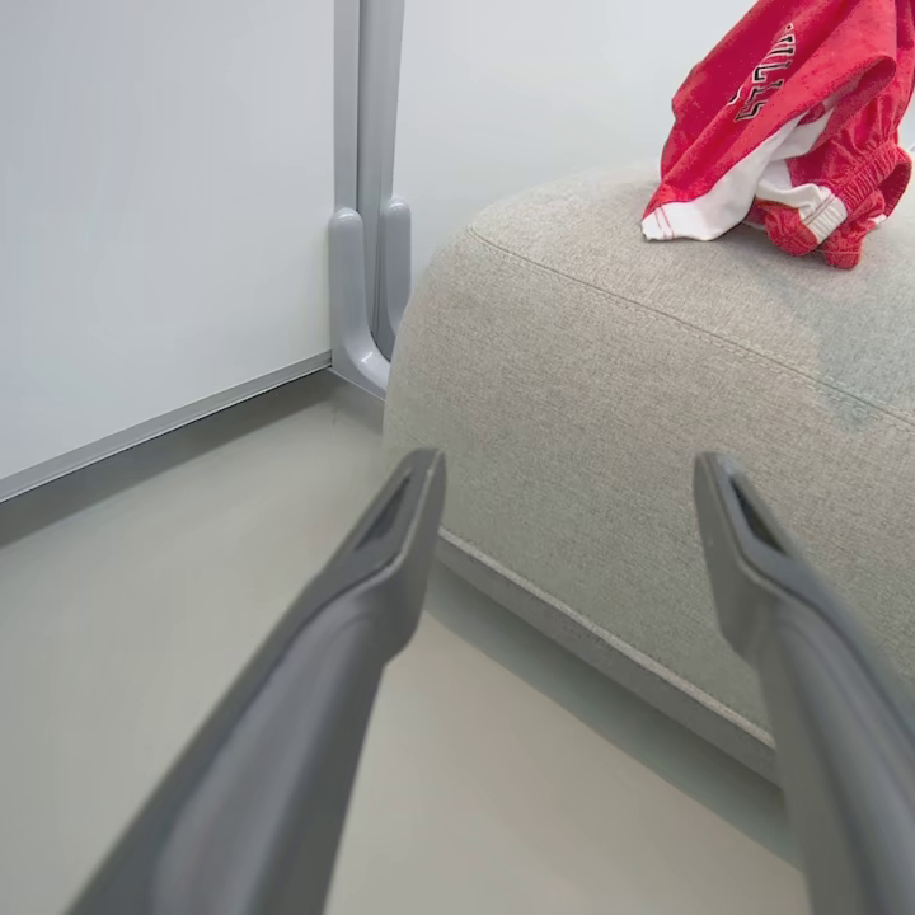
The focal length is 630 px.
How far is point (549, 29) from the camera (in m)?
0.758
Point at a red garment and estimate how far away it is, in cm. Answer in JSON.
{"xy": [784, 156], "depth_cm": 34.8}
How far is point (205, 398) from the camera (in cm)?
58.9
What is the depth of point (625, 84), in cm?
96.7
